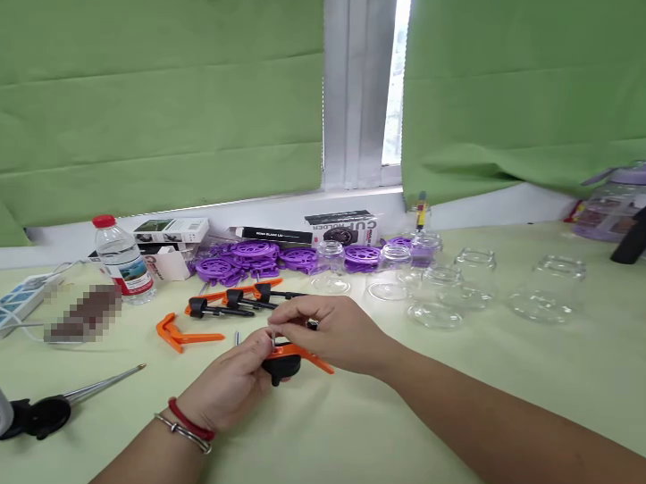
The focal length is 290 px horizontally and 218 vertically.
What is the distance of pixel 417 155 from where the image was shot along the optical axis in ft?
2.257

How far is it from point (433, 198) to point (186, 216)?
558 millimetres

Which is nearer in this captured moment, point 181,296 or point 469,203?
point 181,296

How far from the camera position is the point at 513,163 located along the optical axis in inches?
28.97

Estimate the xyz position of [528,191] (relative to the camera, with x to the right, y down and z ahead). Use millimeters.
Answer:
(456, -156, 778)

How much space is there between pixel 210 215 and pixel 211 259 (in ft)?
0.455

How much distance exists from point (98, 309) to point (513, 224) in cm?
96.8

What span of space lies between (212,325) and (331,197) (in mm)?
466

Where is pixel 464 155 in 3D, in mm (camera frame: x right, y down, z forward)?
(298, -253, 705)

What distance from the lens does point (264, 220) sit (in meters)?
0.649

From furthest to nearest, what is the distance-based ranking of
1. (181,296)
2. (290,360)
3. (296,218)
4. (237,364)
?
(296,218), (181,296), (290,360), (237,364)

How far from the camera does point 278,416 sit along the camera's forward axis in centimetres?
31.2

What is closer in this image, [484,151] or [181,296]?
[181,296]

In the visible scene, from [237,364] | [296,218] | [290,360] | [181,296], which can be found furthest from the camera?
[296,218]

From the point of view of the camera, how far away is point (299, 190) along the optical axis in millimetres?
704

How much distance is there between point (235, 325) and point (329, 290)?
18.6 cm

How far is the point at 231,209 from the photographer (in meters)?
0.635

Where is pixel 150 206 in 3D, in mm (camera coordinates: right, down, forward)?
(-395, -107, 586)

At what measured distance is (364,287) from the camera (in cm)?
54.1

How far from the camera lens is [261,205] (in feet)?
2.168

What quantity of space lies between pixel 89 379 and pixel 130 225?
1.254 ft

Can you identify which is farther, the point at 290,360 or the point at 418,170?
the point at 418,170

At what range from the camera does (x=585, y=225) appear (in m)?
0.776
